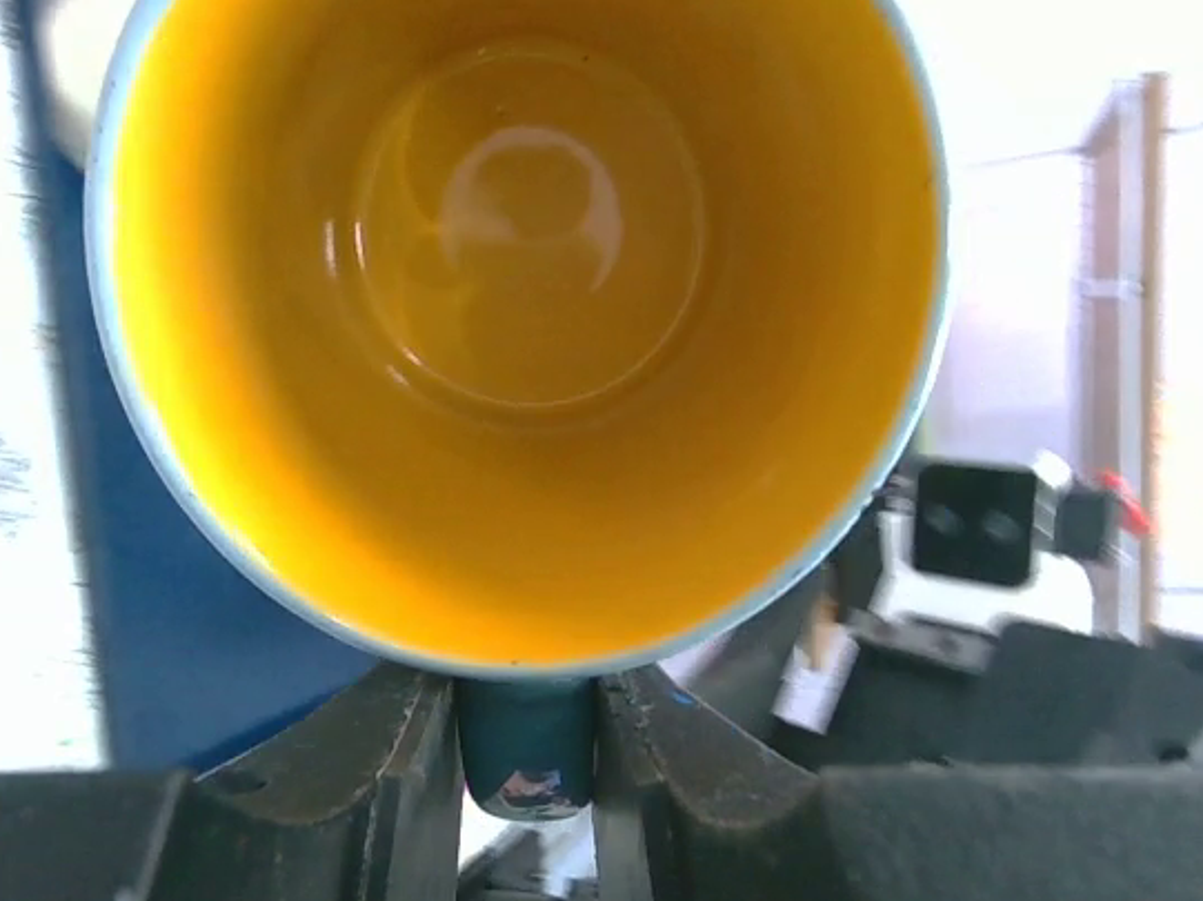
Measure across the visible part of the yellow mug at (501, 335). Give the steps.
Real size: about 8.5 cm
Opposite edges: (103, 335), (941, 335)
Apparent size = 941 - 103 = 838 px
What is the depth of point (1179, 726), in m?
0.203
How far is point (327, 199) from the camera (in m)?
0.122
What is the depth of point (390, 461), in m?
0.125
